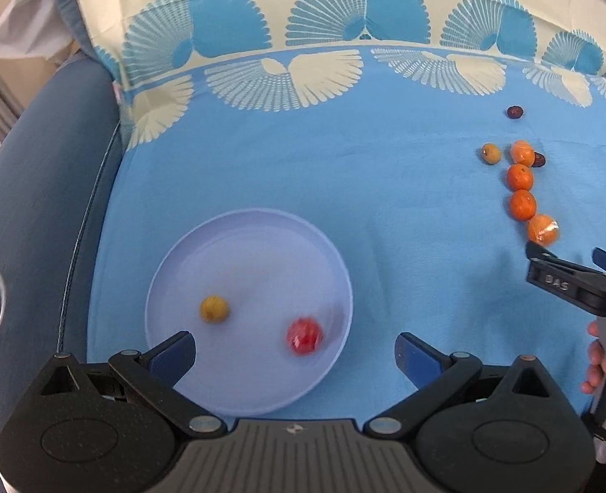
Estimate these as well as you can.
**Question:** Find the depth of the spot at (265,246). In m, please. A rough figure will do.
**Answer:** 0.31 metres

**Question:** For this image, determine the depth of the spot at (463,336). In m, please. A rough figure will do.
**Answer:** 0.25 metres

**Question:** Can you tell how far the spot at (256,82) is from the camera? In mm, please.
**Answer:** 464 millimetres

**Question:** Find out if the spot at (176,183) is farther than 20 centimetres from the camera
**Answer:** yes

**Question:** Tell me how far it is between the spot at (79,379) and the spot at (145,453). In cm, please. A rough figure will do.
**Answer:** 4 centimetres

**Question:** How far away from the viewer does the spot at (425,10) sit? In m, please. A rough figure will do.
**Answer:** 0.42 metres

